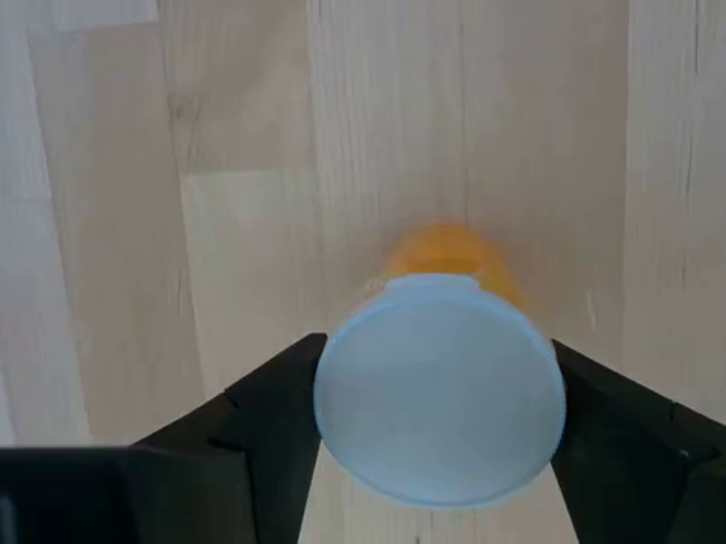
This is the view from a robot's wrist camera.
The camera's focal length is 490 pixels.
Prompt: What depth does the camera see the white cap at (439, 384) at?
Response: 3.4 in

Prompt: How far off is the surface at (130, 222) from whoever took this picture?
Response: 6.7 in

Prompt: How far is the surface at (390, 435) from me, looking through this camera?
Response: 3.5 in

Prompt: Is the surface at (543, 411) farther from the camera than the surface at (248, 32), or is it the other way around?
Response: the surface at (248, 32)

Prompt: quick q: the surface at (690, 50) farther from cam than the surface at (263, 352)? Answer yes or no.
Response: no

